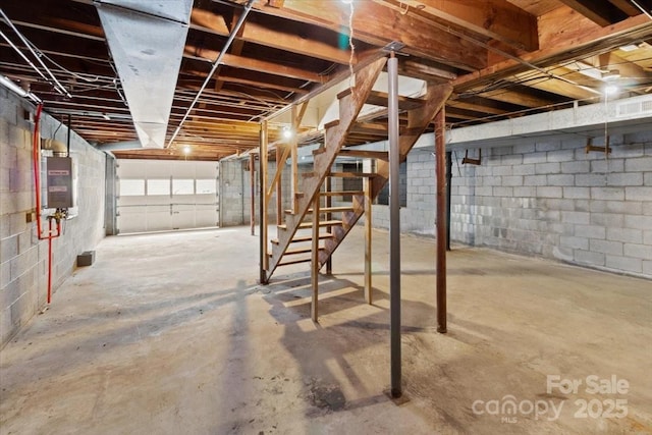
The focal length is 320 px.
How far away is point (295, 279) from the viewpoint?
4.14 m

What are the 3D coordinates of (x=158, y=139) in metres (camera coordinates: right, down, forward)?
(-1.94, -0.91, 3.71)

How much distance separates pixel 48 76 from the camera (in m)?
2.40

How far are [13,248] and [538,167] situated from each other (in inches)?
250

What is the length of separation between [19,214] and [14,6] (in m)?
1.71

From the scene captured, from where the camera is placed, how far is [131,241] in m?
6.96

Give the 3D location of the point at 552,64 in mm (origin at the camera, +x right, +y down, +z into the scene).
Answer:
(1550, -1045, 2197)

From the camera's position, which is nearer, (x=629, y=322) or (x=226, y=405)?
(x=226, y=405)

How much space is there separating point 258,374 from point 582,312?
296 centimetres

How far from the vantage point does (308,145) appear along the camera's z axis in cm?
635

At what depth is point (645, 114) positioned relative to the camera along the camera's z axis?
3.01m

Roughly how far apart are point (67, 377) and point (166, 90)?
1912 mm

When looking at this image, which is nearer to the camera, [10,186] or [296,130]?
[10,186]

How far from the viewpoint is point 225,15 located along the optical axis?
1781 millimetres

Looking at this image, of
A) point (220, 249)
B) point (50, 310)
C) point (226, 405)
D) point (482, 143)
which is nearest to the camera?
point (226, 405)

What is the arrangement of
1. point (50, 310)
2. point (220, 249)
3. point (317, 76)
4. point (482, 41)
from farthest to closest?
point (220, 249), point (50, 310), point (317, 76), point (482, 41)

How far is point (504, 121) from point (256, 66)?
11.2ft

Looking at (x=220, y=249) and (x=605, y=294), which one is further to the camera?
(x=220, y=249)

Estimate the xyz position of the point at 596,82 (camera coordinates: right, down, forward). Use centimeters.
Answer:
(242, -121, 288)

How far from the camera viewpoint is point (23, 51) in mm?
2051

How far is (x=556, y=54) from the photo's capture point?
200cm

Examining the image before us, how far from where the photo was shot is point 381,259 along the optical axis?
5.22 meters

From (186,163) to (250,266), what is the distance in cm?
549
